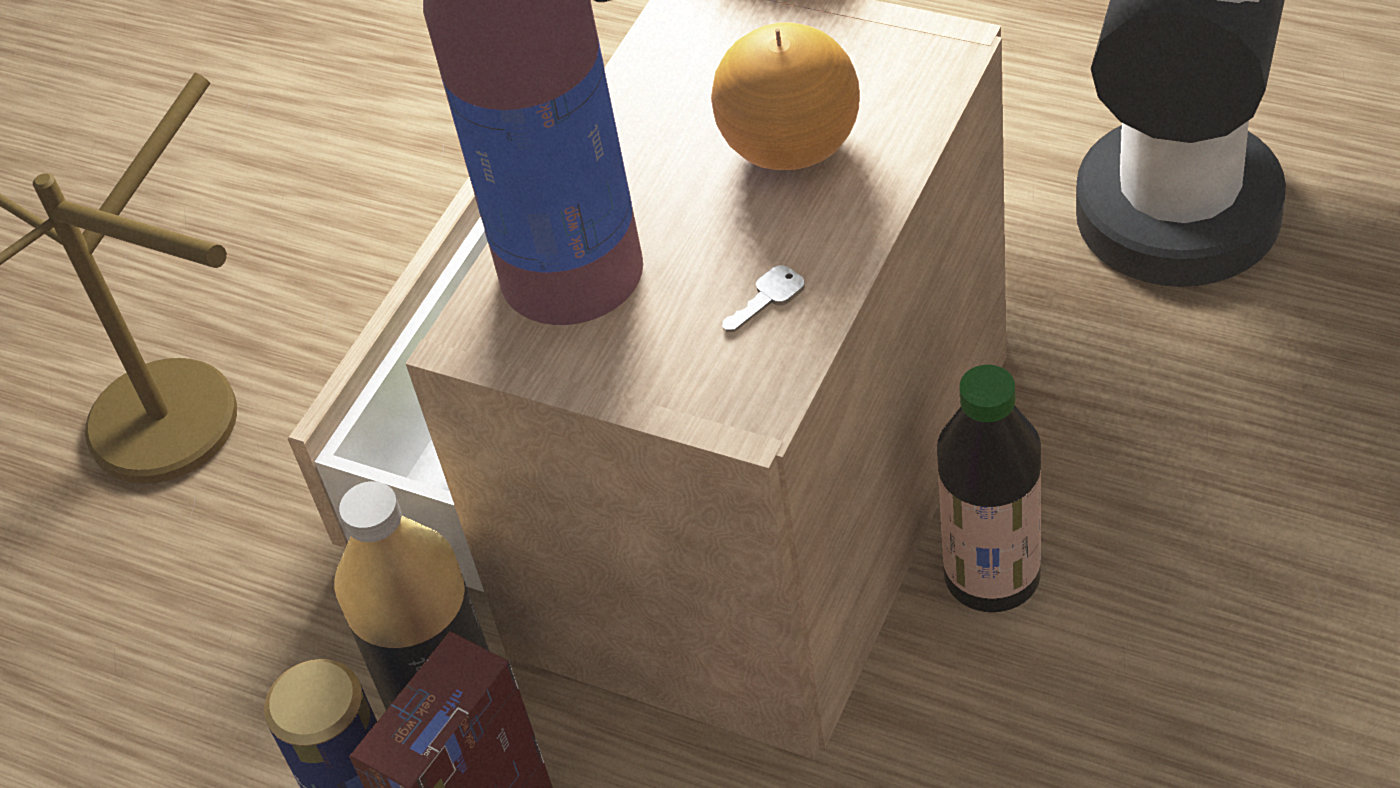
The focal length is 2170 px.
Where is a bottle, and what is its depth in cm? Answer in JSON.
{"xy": [990, 495], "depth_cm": 120.2}
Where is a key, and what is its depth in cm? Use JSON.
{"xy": [768, 294], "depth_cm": 109.9}
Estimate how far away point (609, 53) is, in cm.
165.2
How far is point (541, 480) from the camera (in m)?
1.134
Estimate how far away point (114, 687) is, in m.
1.333
